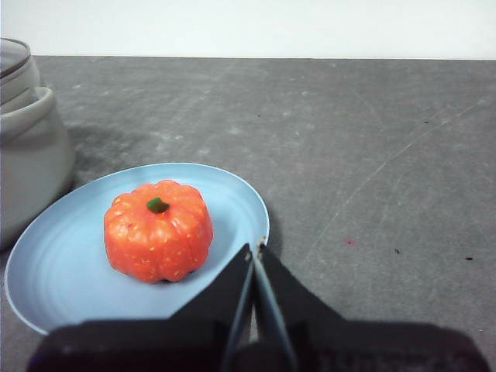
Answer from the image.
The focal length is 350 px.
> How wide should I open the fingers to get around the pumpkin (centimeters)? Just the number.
8
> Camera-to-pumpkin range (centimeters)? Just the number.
24
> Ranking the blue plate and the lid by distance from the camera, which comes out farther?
lid
